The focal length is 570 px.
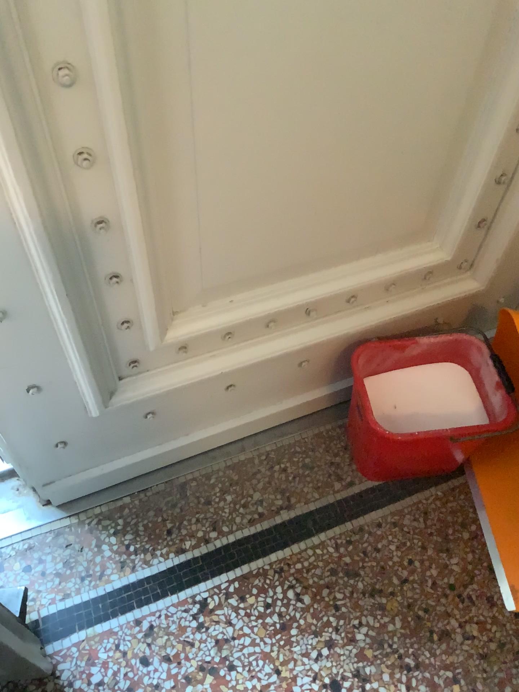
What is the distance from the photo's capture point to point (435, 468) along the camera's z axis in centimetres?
126

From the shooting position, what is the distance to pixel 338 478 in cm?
132

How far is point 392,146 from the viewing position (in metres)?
0.89

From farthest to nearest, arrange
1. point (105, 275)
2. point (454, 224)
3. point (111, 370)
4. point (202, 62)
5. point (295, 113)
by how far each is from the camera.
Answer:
point (454, 224), point (111, 370), point (105, 275), point (295, 113), point (202, 62)

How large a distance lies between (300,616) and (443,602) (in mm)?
292

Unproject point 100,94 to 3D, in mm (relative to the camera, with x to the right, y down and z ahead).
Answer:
(-175, -270, 636)

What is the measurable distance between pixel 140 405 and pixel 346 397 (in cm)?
53

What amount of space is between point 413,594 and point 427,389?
16.9 inches

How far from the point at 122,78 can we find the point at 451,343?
0.91 metres

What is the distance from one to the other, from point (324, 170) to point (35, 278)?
0.45 metres

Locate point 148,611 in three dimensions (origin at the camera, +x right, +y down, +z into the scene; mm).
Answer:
(-216, 536, 1133)

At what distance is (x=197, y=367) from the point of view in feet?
3.56

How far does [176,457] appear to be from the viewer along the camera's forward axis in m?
1.30

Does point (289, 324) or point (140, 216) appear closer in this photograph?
point (140, 216)

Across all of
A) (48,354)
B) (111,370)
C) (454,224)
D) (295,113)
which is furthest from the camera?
(454,224)

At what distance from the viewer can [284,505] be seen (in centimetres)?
127

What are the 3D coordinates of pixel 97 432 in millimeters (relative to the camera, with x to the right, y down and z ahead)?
(-319, 186, 1139)

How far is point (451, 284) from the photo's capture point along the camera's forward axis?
124 centimetres

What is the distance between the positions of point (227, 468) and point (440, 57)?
3.04 feet

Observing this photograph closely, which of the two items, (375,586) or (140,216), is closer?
(140,216)

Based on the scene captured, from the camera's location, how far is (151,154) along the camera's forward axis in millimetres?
744

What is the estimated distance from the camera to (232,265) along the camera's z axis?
958mm

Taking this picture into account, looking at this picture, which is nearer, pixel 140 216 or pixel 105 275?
pixel 140 216
